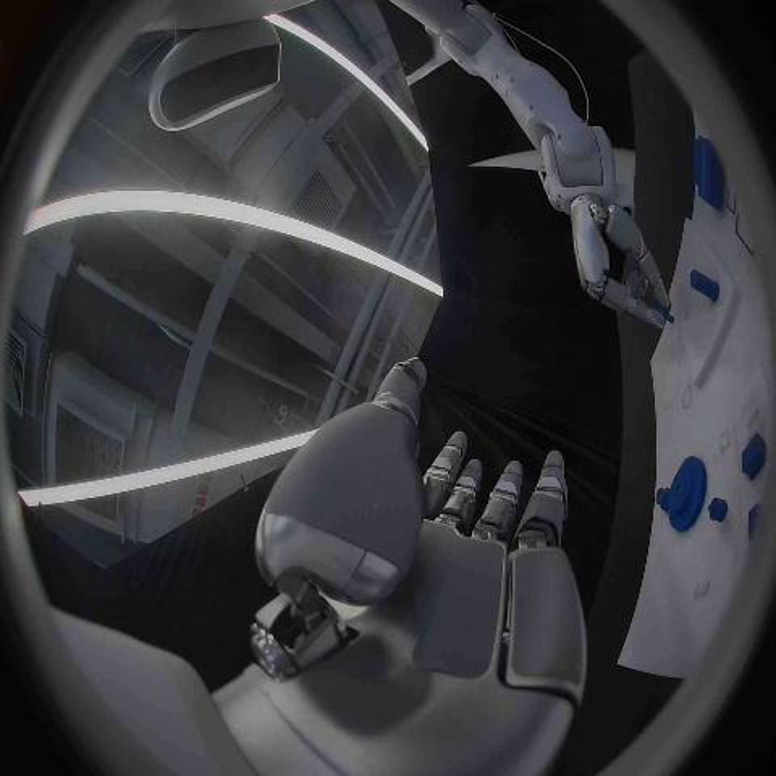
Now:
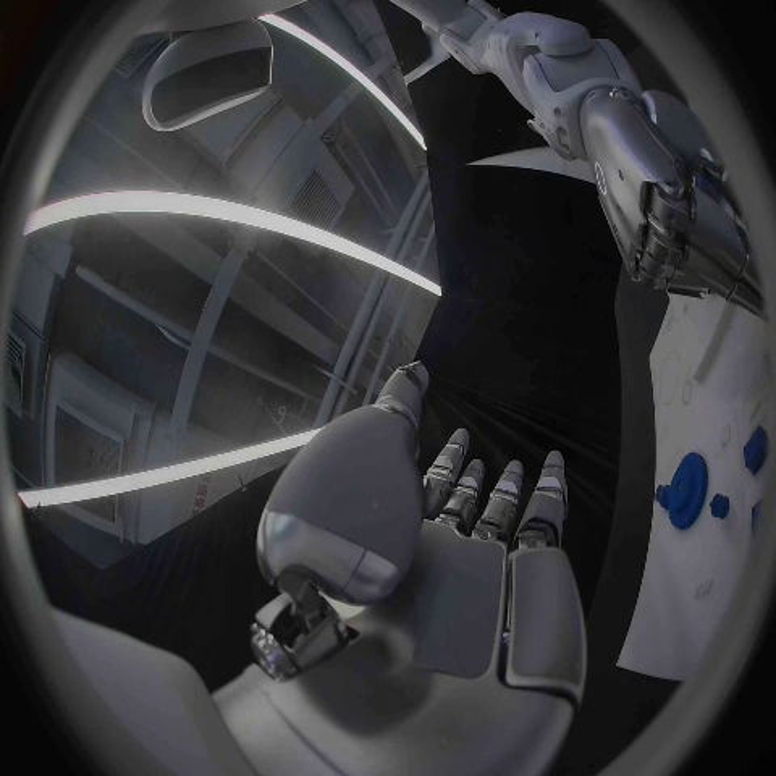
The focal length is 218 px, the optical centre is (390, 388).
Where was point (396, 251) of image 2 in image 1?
[398, 251]
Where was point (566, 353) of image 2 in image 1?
[567, 354]
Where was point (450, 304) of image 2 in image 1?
[451, 305]
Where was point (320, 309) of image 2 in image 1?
[322, 309]
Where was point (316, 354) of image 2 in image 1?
[317, 354]
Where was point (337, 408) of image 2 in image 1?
[338, 408]
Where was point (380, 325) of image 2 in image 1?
[382, 326]
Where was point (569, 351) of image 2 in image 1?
[570, 353]
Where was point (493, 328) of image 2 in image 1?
[495, 330]
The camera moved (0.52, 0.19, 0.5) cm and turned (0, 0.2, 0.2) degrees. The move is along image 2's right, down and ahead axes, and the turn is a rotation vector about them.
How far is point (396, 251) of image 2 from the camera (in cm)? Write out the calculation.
Same point in image 1: (398, 251)
Lens distortion: too large to triangulate
Estimated depth ≈ 266.3 cm
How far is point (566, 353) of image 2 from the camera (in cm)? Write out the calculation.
Same point in image 1: (567, 354)
Lens distortion: too large to triangulate
Estimated depth ≈ 100.7 cm
